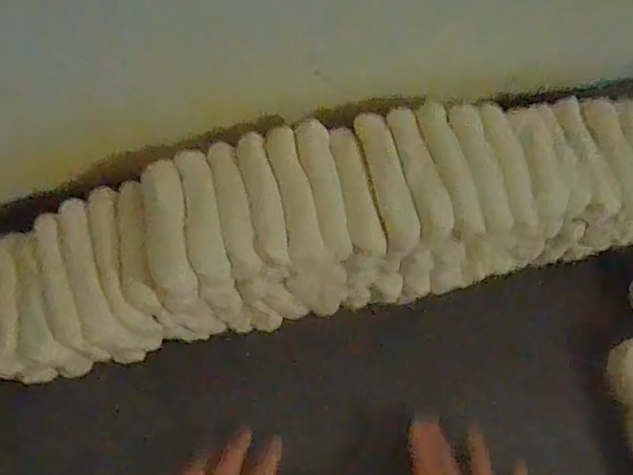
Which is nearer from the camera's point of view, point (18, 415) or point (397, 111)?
point (397, 111)

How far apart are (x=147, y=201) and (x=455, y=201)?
0.822 ft

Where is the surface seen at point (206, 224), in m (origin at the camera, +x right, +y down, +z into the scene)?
(-0.086, -0.010, 0.431)

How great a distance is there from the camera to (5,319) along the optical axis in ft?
1.544

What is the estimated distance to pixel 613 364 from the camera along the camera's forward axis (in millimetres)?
554

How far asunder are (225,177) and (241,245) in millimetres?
63

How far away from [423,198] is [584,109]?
207 millimetres

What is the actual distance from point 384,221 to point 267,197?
3.70 inches

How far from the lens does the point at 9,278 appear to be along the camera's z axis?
0.482 m

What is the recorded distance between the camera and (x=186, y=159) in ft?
1.511

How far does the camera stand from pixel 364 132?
0.472 metres

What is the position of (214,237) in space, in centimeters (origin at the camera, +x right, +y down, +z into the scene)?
(-7.9, 0.0, 42.5)

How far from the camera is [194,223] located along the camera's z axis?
1.420ft

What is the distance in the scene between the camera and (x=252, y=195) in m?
0.436

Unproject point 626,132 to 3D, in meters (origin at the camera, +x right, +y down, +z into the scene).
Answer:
(0.286, -0.097, 0.509)

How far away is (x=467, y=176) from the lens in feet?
1.455

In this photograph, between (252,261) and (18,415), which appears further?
(18,415)

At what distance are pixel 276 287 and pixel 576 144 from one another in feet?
0.980

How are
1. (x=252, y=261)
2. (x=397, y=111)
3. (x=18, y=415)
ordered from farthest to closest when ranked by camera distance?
(x=18, y=415) > (x=397, y=111) > (x=252, y=261)

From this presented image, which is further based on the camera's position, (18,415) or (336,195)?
(18,415)

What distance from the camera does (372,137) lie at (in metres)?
0.468

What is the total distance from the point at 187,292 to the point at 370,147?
0.630 feet

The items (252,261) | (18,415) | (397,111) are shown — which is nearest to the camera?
(252,261)
